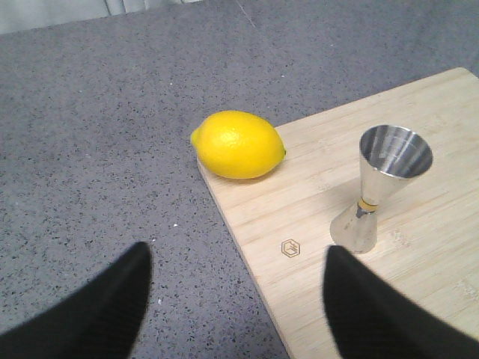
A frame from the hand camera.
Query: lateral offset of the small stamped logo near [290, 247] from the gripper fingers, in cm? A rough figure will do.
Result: 5 centimetres to the right
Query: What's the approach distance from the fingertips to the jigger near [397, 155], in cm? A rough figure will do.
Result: 15 centimetres
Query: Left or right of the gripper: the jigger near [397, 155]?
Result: right
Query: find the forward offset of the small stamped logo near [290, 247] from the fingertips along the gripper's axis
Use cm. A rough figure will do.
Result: 18 centimetres
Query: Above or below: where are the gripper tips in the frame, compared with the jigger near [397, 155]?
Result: below
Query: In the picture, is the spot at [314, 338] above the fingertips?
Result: no
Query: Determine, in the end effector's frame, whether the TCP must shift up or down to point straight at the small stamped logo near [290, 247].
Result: down
